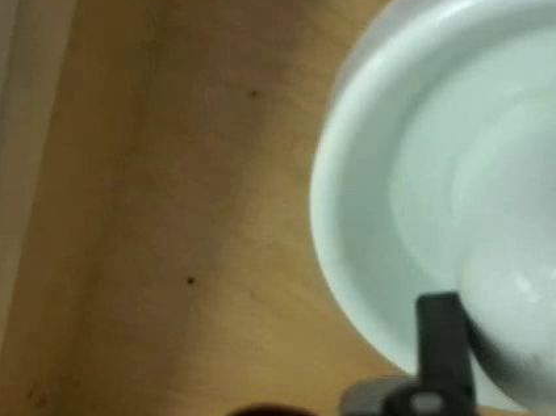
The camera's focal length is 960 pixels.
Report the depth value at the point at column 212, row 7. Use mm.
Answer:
I'd say 307 millimeters.
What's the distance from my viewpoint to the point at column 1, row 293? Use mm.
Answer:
It's roughly 263 millimeters from the lens.
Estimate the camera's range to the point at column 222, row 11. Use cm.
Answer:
Its depth is about 30.8 centimeters.
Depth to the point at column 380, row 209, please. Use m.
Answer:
Its depth is about 0.212 meters.
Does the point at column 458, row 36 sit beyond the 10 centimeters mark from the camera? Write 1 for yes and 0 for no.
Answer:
1
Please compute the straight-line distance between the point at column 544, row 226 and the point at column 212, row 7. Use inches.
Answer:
The distance is about 6.8 inches.
